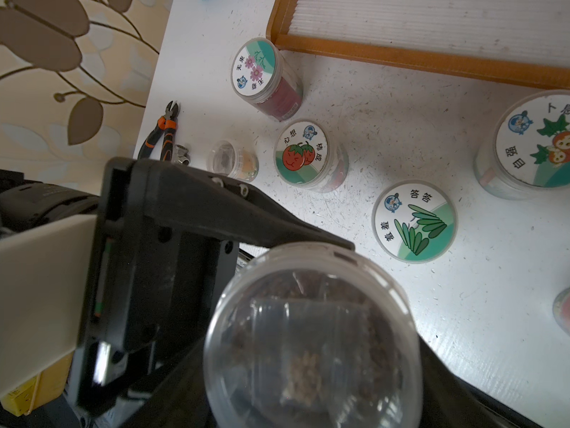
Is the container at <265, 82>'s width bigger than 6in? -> no
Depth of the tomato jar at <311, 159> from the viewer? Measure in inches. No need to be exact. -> 12in
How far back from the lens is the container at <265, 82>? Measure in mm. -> 335mm
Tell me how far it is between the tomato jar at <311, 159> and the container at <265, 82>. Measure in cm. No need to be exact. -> 13cm
